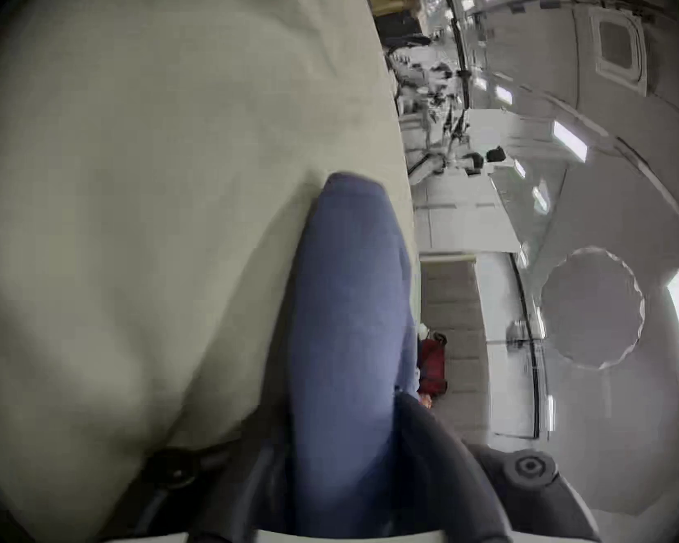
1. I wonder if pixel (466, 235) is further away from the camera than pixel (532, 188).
No.
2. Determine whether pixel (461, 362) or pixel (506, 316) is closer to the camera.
Pixel (461, 362).
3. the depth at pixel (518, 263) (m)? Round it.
6.5 m.
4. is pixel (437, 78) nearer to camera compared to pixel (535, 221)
Yes.
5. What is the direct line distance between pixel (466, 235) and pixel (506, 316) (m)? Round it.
4.7 m.
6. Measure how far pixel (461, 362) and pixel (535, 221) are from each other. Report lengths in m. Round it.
8.7 m.
